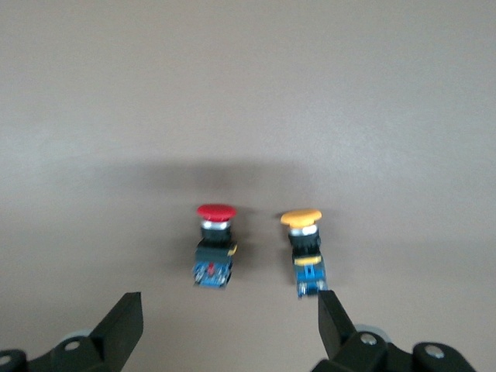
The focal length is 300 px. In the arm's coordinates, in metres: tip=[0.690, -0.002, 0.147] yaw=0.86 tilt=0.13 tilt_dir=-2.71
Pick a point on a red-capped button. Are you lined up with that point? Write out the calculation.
Red-capped button: at (215, 244)
Where the gripper would land: (255, 236)
Offset right in the image ≈ -0.037 m
Offset up in the image ≈ -0.004 m
Image right, in the arm's axes = (cos(yaw), sin(yaw)) = (cos(0.86), sin(0.86)) = (0.652, 0.758)
Image up, in the arm's axes = (-sin(yaw), cos(yaw)) = (-0.758, 0.652)
Move = offset right × image right + offset up × image up = -0.037 × (0.652, 0.758) + (-0.004) × (-0.758, 0.652) = (-0.021, -0.031) m
New position = tip + move = (0.690, -0.002) + (-0.021, -0.031) = (0.669, -0.033) m
Distance to move = √((-0.021)² + (-0.031)²) = 0.037 m
Lined up (within 0.02 m)? 0.037 ≥ 0.02, so no
